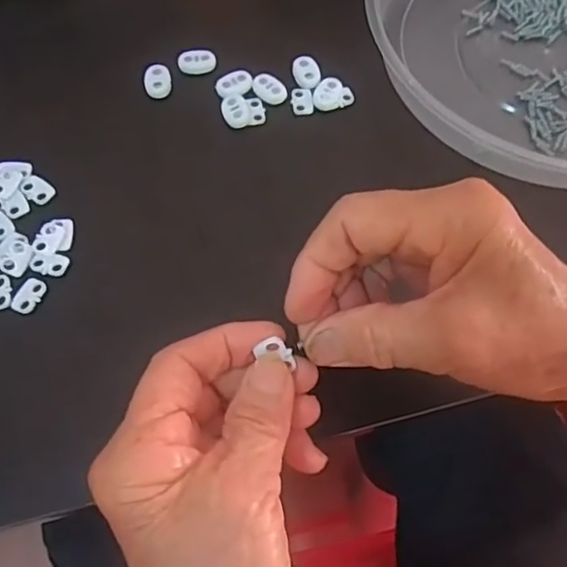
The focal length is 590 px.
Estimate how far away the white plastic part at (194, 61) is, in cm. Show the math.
Opposite edges: (177, 62), (216, 62)
Actual size: about 2.4 cm
Size in pixels = 216 - 177 = 39 px
Depth = focal length * actual size / size in pixels = 590 * 2.4 / 39 = 36.3 cm
